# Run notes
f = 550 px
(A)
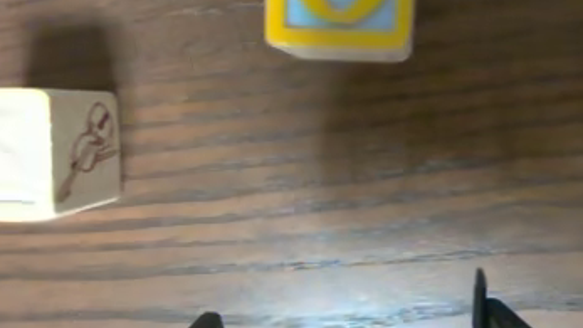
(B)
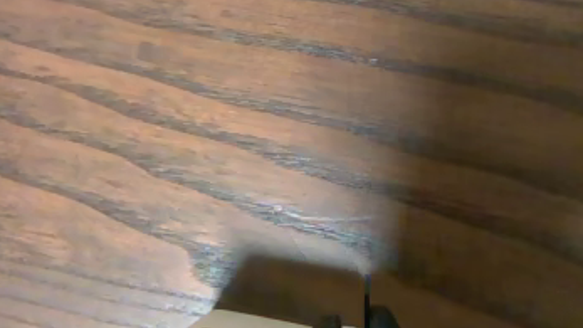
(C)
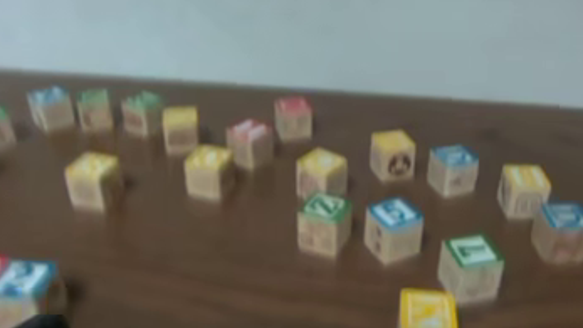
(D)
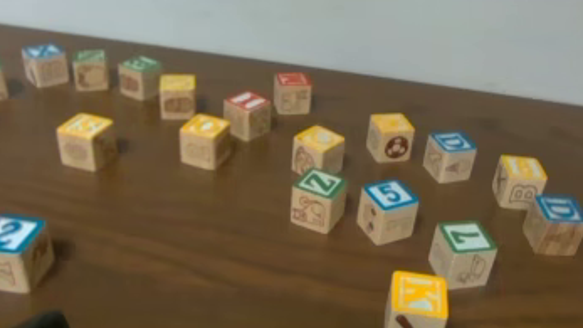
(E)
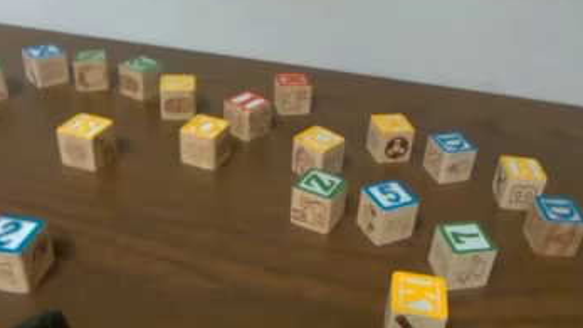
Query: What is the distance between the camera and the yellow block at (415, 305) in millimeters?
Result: ~286 mm
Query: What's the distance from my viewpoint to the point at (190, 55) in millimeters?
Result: ~628 mm
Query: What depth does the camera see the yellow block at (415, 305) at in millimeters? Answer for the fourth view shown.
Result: ~286 mm
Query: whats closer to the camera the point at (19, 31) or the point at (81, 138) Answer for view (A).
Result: the point at (81, 138)
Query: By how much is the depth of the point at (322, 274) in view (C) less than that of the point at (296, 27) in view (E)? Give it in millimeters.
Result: 248 mm
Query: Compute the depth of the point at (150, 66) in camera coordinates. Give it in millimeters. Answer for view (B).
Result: ~137 mm
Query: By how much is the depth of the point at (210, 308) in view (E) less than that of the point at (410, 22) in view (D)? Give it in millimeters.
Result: 269 mm
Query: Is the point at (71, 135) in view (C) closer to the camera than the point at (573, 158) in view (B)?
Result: no
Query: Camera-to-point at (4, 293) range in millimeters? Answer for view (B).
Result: ~153 mm
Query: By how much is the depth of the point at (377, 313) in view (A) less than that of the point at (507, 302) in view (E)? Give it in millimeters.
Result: 189 mm
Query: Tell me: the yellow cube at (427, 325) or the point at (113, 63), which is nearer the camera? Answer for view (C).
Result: the yellow cube at (427, 325)
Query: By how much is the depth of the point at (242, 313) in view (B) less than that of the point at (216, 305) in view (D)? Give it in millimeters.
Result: 185 mm
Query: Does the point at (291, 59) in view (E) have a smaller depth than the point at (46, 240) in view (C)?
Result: no
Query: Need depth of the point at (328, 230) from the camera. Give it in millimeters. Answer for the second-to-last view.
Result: ~371 mm
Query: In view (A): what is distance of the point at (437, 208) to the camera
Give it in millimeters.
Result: ~138 mm
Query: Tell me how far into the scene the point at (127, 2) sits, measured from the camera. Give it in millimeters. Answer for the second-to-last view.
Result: ~629 mm
